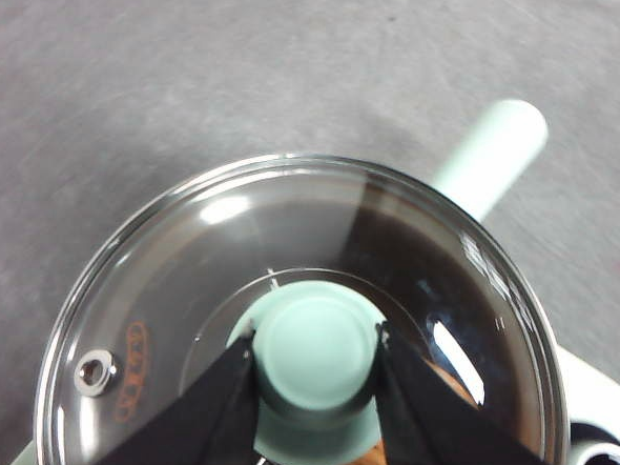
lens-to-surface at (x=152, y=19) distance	15.5 inches
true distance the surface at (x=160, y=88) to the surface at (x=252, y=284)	9.7 inches
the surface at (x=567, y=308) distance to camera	12.1 inches
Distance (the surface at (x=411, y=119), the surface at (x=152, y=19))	8.9 inches
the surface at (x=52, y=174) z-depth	13.3 inches
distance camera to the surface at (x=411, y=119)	14.2 inches
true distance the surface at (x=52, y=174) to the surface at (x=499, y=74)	13.6 inches
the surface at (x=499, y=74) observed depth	14.9 inches
